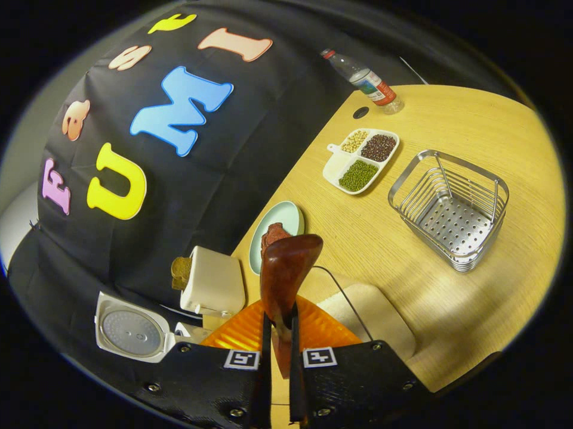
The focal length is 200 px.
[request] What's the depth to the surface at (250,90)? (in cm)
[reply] 53.1 cm
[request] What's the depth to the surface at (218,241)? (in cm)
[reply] 79.3 cm
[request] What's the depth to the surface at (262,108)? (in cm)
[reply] 57.3 cm
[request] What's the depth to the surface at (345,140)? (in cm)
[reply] 42.3 cm
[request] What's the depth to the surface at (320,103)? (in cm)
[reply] 59.4 cm
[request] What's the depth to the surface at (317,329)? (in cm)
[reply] 9.2 cm
